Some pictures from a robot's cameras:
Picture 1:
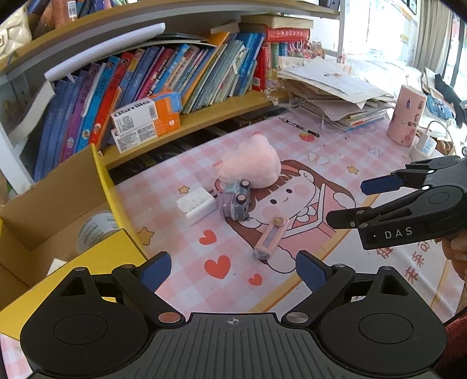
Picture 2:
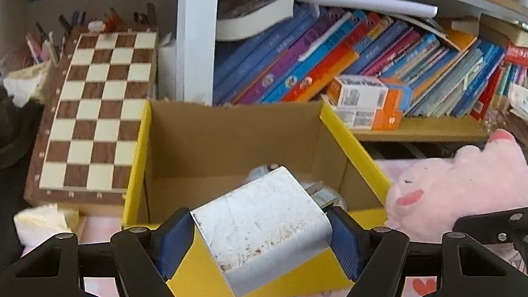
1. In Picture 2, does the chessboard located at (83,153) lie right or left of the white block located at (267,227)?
left
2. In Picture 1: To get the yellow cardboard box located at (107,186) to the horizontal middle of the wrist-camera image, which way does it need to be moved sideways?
right
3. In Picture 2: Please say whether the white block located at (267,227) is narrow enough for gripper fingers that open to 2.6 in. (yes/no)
Yes.
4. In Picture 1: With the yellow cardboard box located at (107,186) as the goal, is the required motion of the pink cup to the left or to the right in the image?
left
